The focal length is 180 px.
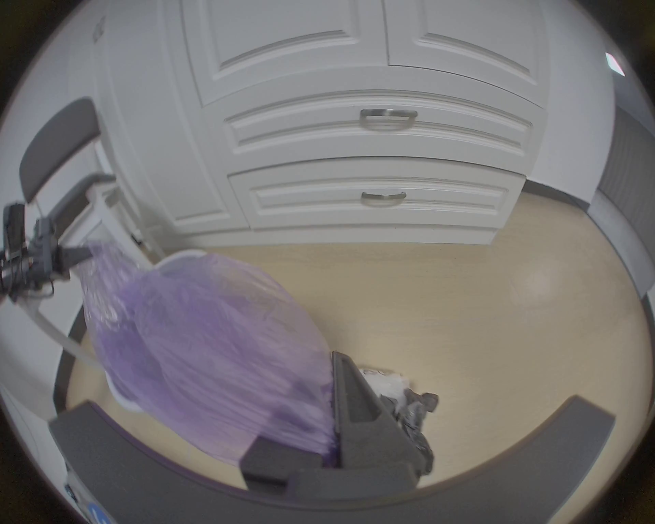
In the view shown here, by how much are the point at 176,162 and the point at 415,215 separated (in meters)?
0.69

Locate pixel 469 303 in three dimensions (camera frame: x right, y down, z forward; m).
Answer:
(0.351, 0.101, 0.360)

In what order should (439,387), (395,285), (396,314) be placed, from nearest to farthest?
(439,387) → (396,314) → (395,285)

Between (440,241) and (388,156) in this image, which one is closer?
(388,156)

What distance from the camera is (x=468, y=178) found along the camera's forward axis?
32.6 centimetres

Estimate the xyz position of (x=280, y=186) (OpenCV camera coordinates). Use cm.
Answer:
(-11.9, -19.2, 42.3)

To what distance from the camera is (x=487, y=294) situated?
1.189 feet

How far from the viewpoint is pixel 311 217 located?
483 millimetres

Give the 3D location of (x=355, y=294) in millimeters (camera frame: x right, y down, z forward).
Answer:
(70, 80, 427)

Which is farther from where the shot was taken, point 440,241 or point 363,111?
point 440,241

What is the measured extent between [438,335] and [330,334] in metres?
0.23

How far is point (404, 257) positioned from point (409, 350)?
262 millimetres

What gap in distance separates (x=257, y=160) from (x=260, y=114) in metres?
0.11

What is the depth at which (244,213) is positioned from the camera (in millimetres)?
497

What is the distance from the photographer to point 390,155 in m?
0.33

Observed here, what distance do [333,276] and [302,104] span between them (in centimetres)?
40.3

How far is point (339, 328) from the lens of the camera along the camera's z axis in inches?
14.71

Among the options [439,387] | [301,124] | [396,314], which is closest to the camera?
[439,387]

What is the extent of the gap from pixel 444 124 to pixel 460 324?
428 millimetres

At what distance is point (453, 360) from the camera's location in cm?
28.5

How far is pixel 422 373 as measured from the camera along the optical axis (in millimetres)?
282

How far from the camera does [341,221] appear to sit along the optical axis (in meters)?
0.48

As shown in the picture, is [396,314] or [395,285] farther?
[395,285]
